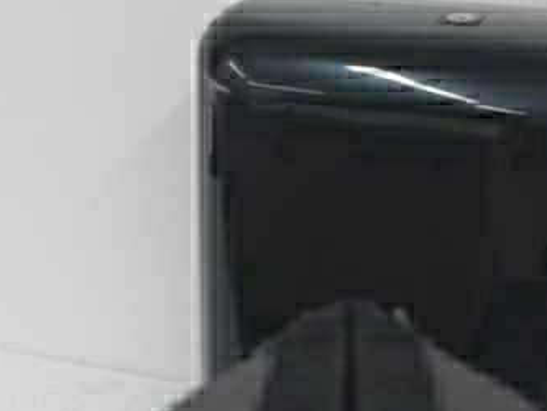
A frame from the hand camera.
Q1. the surface at <184, 157> further from lens than the surface at <309, 173>
(yes/no)
A1. Yes

Q2. Which sits in front relative to the camera, the surface at <214, 9> or the surface at <207, 331>?
A2. The surface at <207, 331>

Q3. What is the distance between the camera and the surface at <395, 257>? Measure in mm.
A3. 597 millimeters

Q4. how far apart the surface at <214, 9> and the surface at <395, 257>
Measure in mm.
A4. 270 millimeters

Q5. How far away from the viewer does the surface at <212, 319> sit? Measure in mm.
A5. 665 millimeters

